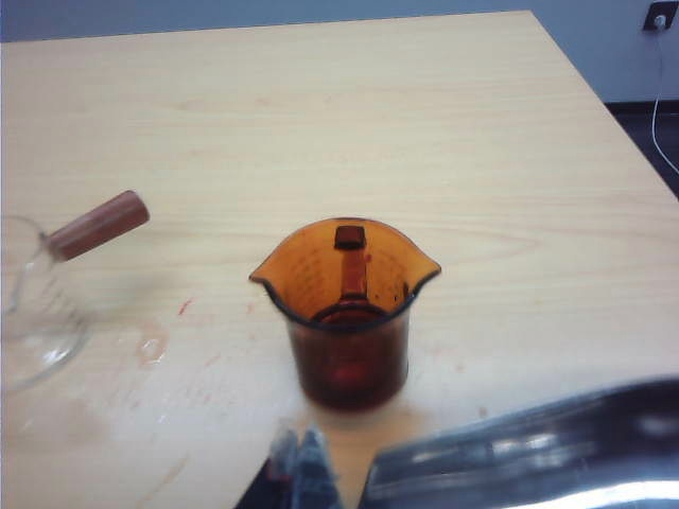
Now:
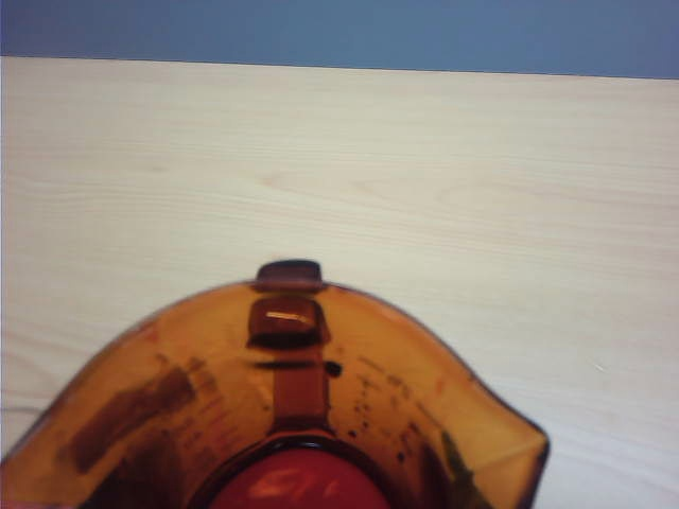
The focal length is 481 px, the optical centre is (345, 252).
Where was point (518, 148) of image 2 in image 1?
[384, 64]
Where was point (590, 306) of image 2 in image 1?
[438, 149]
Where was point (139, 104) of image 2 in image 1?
[51, 68]
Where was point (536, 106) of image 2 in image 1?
[398, 36]
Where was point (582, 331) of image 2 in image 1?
[432, 163]
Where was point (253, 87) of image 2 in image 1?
[155, 46]
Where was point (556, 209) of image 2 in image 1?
[413, 98]
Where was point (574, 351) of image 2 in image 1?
[426, 175]
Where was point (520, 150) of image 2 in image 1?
[386, 65]
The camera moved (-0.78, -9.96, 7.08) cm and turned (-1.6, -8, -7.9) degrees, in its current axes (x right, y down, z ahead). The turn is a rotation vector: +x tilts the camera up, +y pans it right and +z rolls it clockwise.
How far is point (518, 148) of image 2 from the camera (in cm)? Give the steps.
Match in image 1: (384, 64)
Lens distortion: small
With the camera's turn undone = (384, 64) rotated by (1.6, 8, 7.9) degrees = (481, 56)
Parallax in y = 56 - 148 = -92 px
Pixels from centre = 56 - 252 = -196 px
Depth = (focal length * move down - pixels from centre * move ahead) / parallax = (481 * (-9.96) - (-196) * 7.08) / (-92) = (-4790.76 - (-1387.68)) / (-92) = -3403.08 / (-92) = 37.0 cm
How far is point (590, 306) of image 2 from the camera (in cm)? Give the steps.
Match in image 1: (438, 149)
Lens distortion: small
With the camera's turn undone = (438, 149) rotated by (1.6, 8, 7.9) degrees = (526, 150)
Parallax in y = 150 - 306 = -156 px
Pixels from centre = 150 - 252 = -102 px
Depth = (focal length * move down - pixels from centre * move ahead) / parallax = (481 * (-9.96) - (-102) * 7.08) / (-156) = (-4790.76 - (-722.16)) / (-156) = -4068.6 / (-156) = 26.1 cm
